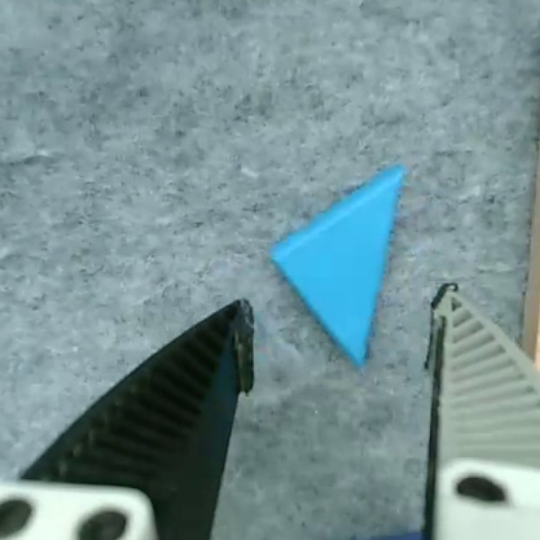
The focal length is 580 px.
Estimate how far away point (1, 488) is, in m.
0.073
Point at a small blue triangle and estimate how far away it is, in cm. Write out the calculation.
Pixel: (332, 260)
Edges: (278, 244), (383, 266)
Size in pixels = sqrt((383 - 278)^2 + (266 - 244)^2) = 107 px
Real size: about 2.3 cm
Depth = focal length * real size / size in pixels = 580 * 2.3 / 107 = 12.5 cm
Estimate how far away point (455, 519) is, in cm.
6.6
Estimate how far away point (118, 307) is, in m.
0.141
